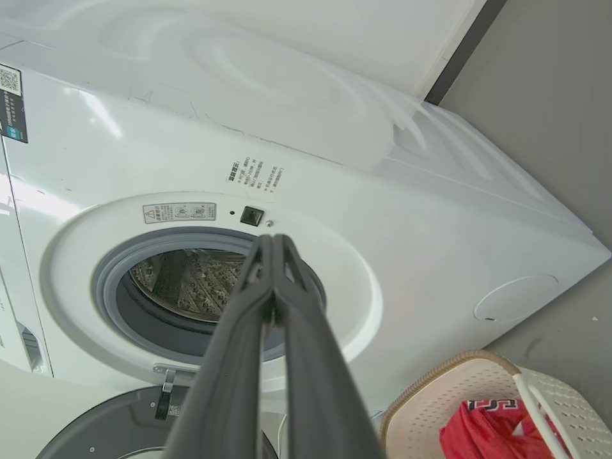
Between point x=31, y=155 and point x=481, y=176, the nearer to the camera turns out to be point x=31, y=155.
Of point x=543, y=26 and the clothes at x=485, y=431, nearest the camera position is the clothes at x=485, y=431.
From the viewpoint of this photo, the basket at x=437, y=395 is 52.6 cm away.
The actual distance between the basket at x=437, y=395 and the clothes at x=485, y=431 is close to 8.5 cm.
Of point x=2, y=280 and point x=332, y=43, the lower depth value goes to point x=2, y=280.
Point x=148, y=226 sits 34.8 cm from the camera.
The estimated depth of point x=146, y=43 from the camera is 33.8 cm.
